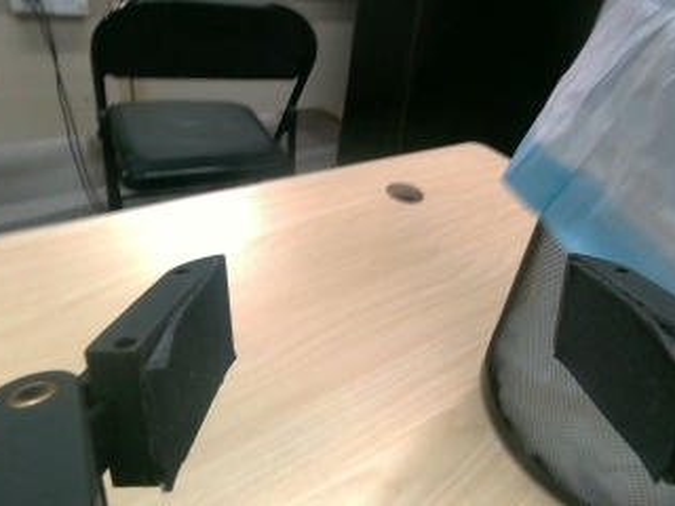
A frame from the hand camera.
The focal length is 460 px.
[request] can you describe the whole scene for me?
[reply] a pale wood tabletop with a round hole near its far edge fills most of the view, and light is glaring off part of it. a dark mesh bin with a white and blue plastic liner sits on the right, next to one of the gripper's black jaws. behind the table there's a black folding chair, a pale wall with some cables and a tall dark surface.
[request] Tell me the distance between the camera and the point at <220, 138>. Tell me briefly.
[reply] Maybe 3.8 feet.
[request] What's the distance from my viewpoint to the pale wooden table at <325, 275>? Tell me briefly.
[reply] Around 1.4 feet.
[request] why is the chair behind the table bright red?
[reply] it isn't red, the chair is black.
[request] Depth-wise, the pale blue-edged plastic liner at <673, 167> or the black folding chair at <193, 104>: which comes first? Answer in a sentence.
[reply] The pale blue-edged plastic liner is nearer.
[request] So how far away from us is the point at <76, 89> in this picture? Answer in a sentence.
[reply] That's 4.6 feet.
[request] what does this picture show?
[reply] a gripper's two dark jaws over a light wooden table, with a lined mesh bin on the right and a black chair behind.
